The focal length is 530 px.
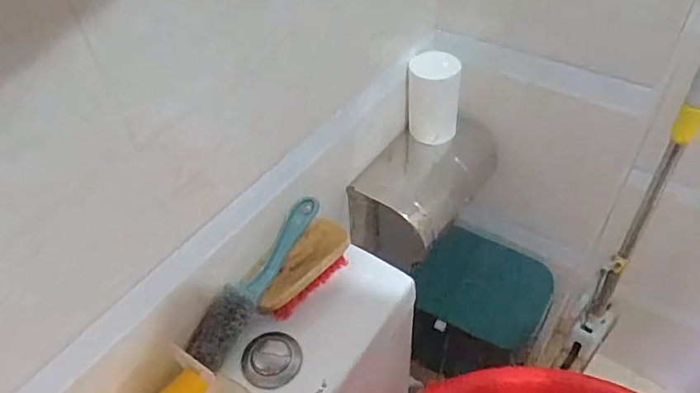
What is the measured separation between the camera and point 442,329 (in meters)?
0.83

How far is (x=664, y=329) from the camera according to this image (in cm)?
116.3

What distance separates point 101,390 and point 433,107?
1.603ft

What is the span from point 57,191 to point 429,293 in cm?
57.6

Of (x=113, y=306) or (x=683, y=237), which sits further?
(x=683, y=237)

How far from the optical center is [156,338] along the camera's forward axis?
481 millimetres

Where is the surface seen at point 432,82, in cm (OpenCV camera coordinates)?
(10.2, -14.1, 65.7)

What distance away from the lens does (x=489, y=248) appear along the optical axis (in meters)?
0.87

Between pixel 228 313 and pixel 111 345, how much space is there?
0.343 ft

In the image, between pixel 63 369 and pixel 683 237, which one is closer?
pixel 63 369

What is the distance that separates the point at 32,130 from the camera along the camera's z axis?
403 millimetres

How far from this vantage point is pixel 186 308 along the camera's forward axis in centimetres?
48.9

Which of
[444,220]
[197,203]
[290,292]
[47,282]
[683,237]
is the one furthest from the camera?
[683,237]

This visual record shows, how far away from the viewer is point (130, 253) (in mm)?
470

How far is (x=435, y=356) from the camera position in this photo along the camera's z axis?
2.727 feet

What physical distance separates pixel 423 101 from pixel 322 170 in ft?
0.51

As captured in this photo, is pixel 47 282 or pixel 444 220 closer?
pixel 47 282

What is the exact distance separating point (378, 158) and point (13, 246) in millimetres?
426

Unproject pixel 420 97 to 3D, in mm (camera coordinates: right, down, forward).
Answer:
(90, -125, 673)

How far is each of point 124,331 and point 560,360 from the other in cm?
89.4

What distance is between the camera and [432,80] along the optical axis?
65.6 cm

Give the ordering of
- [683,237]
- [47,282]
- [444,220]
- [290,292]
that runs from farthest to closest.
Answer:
[683,237] > [444,220] > [290,292] > [47,282]

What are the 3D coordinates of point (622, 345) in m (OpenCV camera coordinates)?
(0.644, 0.352, 1.251)
